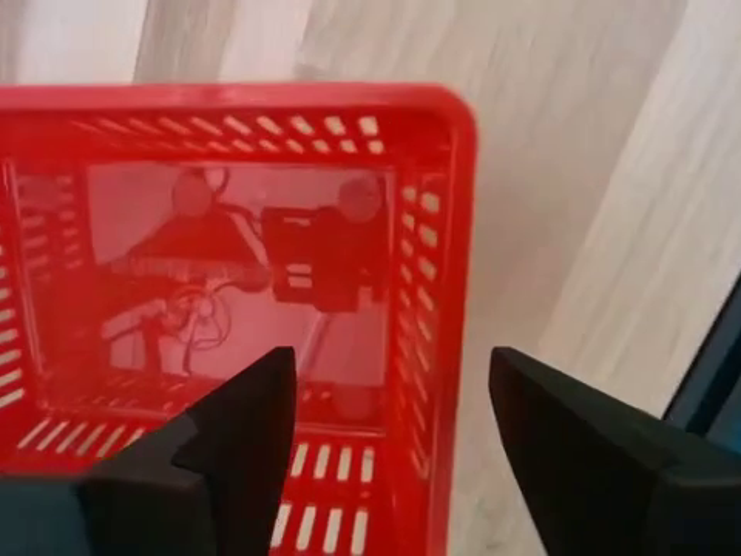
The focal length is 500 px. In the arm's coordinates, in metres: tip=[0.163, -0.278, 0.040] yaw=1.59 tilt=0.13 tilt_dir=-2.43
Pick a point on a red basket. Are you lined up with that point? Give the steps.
Red basket: pixel (111, 237)
Going straight down, the gripper lands at: (389, 307)
Offset right in the image ≈ -0.092 m
Offset up in the image ≈ 0.020 m
Image right, in the arm's axes = (cos(yaw), sin(yaw)) = (cos(1.59), sin(1.59)) = (-0.019, 1.000)
Image up, in the arm's axes = (-sin(yaw), cos(yaw)) = (-1.000, -0.019)
Move = offset right × image right + offset up × image up = -0.092 × (-0.019, 1.000) + 0.020 × (-1.000, -0.019) = (-0.018, -0.092) m
Goal = tip + move = (0.163, -0.278) + (-0.018, -0.092) = (0.145, -0.370) m
Distance to move = √((-0.018)² + (-0.092)²) = 0.094 m
Lined up (within 0.02 m)? 0.094 ≥ 0.02, so no
